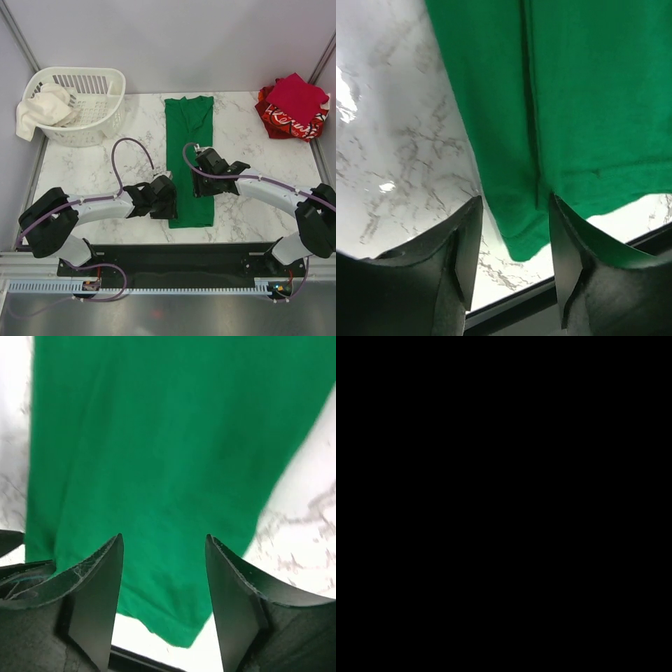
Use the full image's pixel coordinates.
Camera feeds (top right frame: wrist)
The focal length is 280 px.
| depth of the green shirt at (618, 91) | 0.145 m. |
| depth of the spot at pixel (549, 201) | 0.152 m. |
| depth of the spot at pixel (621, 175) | 0.167 m. |
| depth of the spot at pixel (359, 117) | 0.118 m. |
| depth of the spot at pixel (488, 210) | 0.161 m. |
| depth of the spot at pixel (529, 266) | 0.195 m. |
